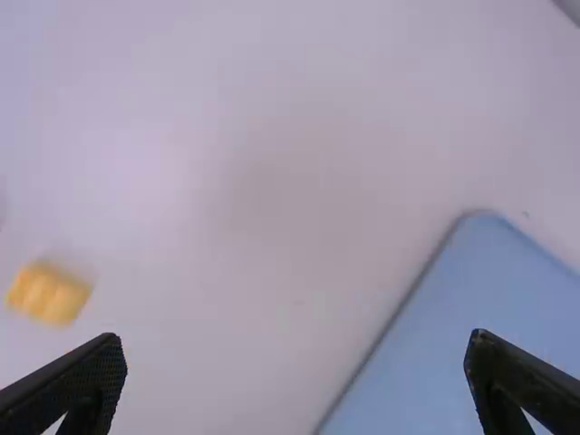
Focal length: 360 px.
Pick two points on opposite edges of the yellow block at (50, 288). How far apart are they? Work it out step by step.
Real span ≈ 5.0 cm
Edges: (34, 320), (61, 267)
Span in the image = √((61 − 34)² + (320 − 267)²) = 59 px
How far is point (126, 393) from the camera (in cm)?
30.6
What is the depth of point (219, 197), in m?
0.292
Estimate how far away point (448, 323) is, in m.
0.346
